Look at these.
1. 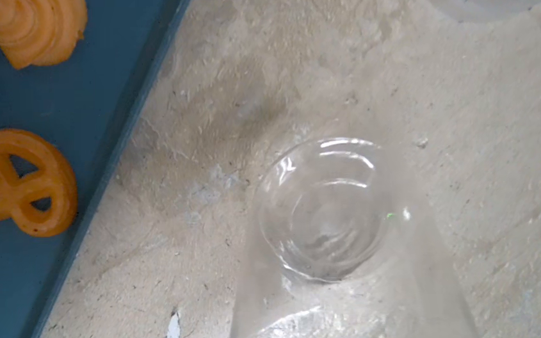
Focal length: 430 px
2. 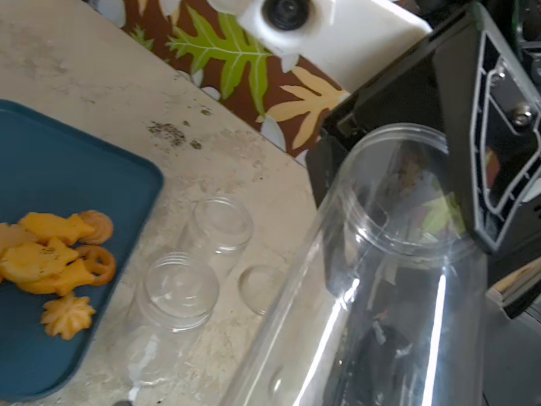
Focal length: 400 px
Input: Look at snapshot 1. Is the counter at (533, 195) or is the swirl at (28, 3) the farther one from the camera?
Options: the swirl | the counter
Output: the counter
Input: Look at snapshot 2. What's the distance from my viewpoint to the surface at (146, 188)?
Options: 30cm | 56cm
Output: 56cm
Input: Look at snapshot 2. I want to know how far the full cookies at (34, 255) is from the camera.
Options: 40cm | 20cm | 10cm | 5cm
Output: 40cm
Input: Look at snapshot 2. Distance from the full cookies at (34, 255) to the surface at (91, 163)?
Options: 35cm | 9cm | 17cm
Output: 17cm
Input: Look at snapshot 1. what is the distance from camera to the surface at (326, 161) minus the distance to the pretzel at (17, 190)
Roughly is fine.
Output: 3cm
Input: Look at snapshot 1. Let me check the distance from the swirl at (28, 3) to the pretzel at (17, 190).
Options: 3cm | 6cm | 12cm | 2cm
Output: 6cm
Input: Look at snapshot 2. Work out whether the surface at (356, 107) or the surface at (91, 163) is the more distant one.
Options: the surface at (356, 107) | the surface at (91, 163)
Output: the surface at (91, 163)
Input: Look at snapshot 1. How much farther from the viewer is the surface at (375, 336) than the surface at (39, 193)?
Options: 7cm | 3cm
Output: 3cm
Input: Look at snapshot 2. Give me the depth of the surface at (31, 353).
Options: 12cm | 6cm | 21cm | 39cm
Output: 39cm
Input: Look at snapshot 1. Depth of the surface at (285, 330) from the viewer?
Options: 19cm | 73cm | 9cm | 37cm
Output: 19cm
